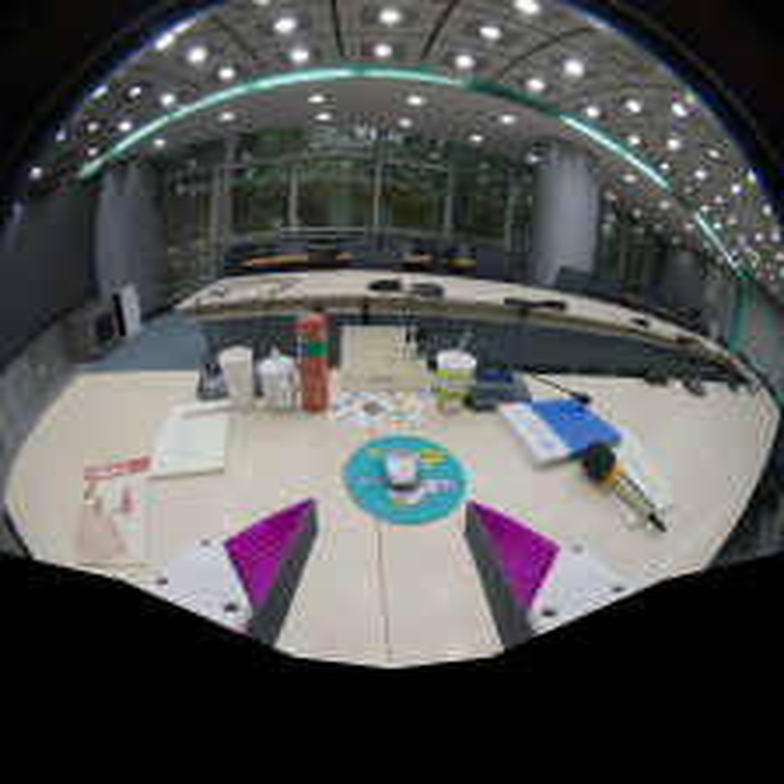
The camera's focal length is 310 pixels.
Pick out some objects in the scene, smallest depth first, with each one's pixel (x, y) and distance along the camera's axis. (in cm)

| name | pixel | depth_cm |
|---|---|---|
| black microphone | [603, 467] | 48.9 |
| teal round mouse pad | [442, 488] | 51.9 |
| silver computer mouse | [400, 463] | 52.5 |
| cream notebook | [194, 439] | 55.5 |
| red thermos bottle | [309, 327] | 59.7 |
| white paper cup | [236, 365] | 60.7 |
| blue and white book | [551, 432] | 63.2 |
| white ceramic jar | [278, 369] | 63.7 |
| white paper cup | [453, 365] | 64.7 |
| sticker sheet | [348, 407] | 72.3 |

